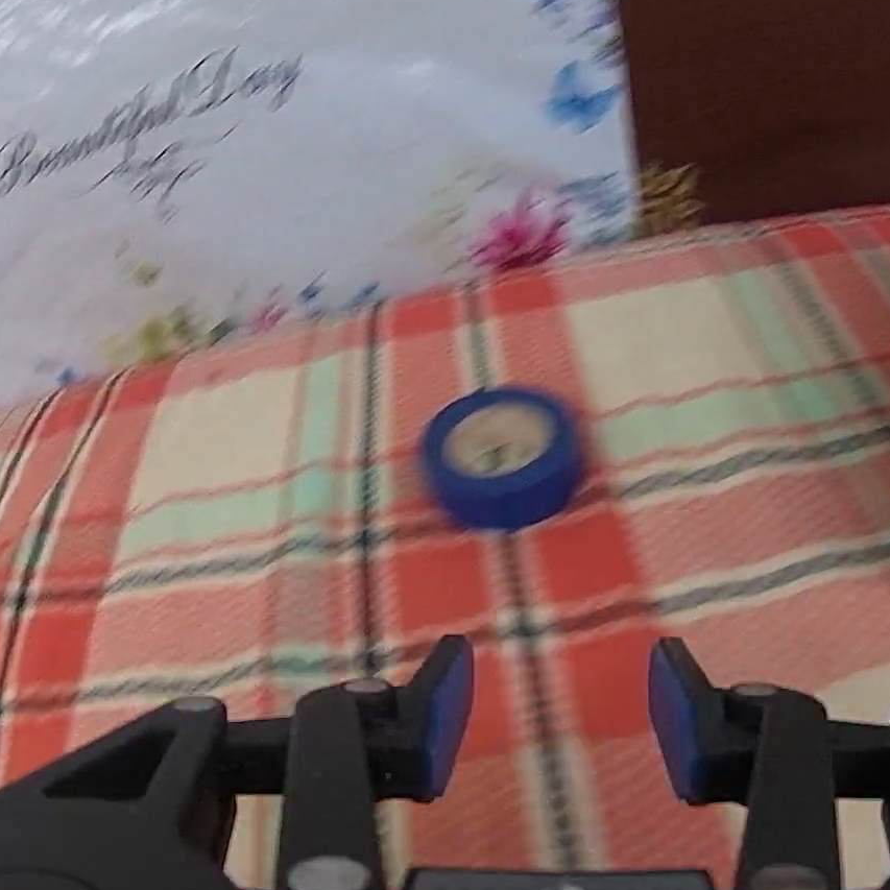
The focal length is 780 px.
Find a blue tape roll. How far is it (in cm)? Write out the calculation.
Location: (502, 454)
Endpoints: (424, 470), (580, 448)
Size in pixels = √((580 − 424)² + (470 − 448)²) = 158 px
Real size ≈ 5.2 cm
Depth = focal length × real size ÷ size in pixels = 780 × 5.2 ÷ 158 = 25.7 cm
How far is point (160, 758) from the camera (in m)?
0.079
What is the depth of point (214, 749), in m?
0.081
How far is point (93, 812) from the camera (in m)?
0.061
